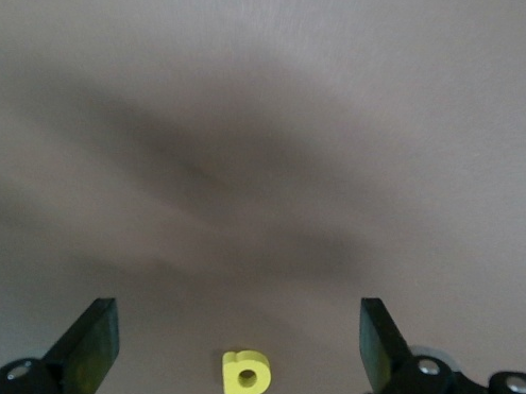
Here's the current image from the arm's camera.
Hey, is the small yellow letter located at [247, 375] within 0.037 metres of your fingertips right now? nope
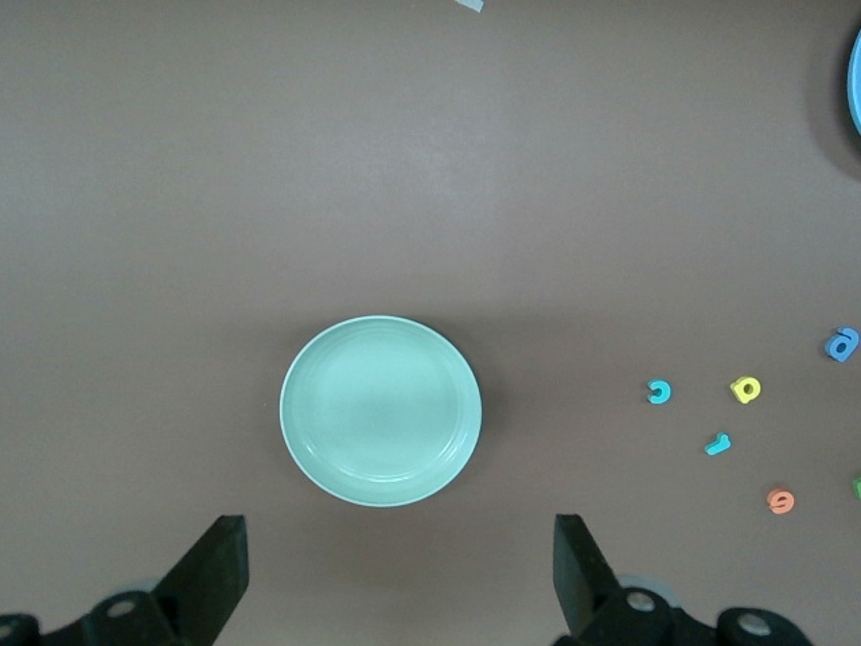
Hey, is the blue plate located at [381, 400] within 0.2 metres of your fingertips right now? nope
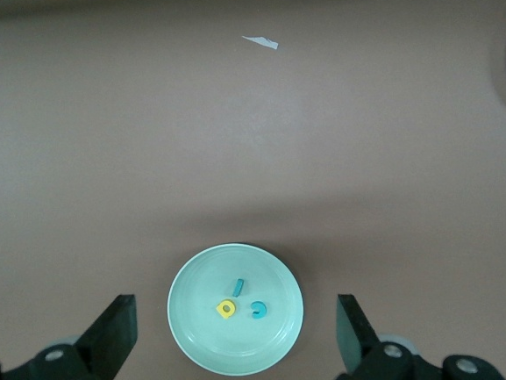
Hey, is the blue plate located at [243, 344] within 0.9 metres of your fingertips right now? yep
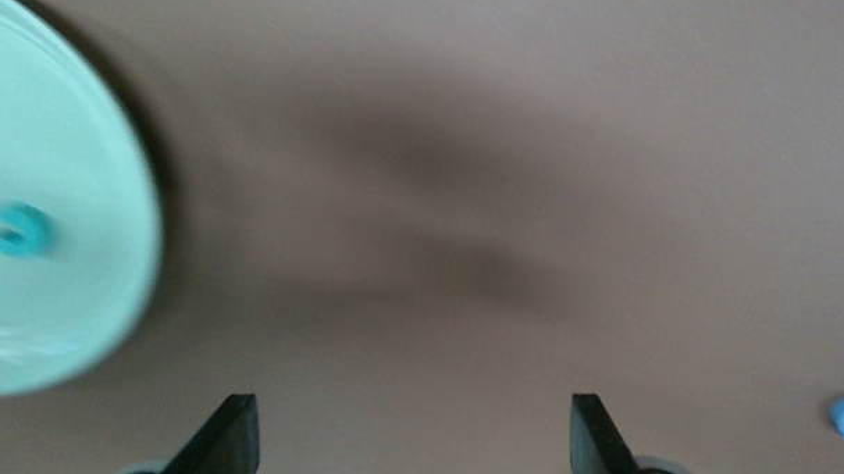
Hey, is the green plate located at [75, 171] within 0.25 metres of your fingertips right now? yep
